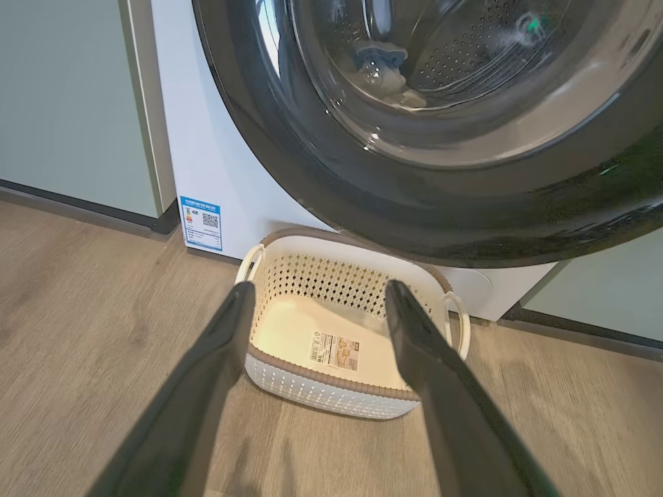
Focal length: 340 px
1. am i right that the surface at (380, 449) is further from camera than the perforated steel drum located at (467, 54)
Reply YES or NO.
YES
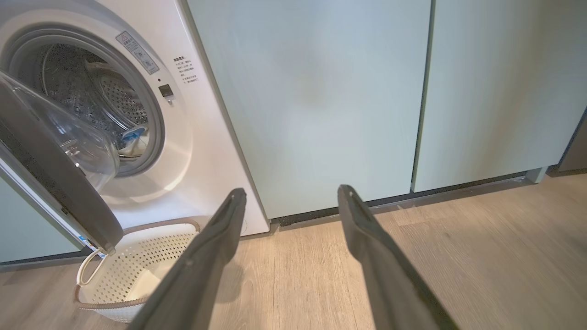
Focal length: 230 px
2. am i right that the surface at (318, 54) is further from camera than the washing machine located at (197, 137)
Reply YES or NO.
NO
